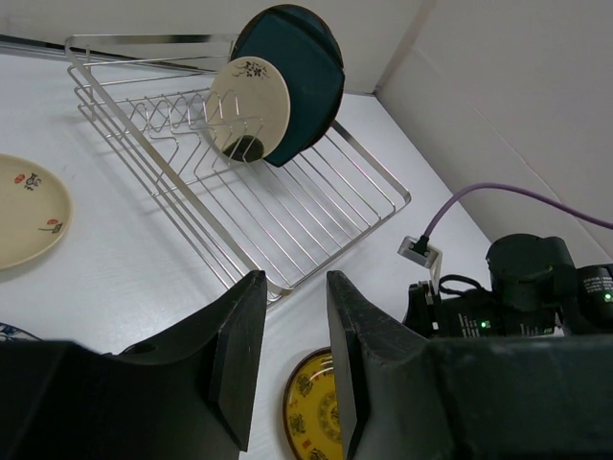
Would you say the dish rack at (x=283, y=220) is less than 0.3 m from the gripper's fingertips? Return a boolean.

False

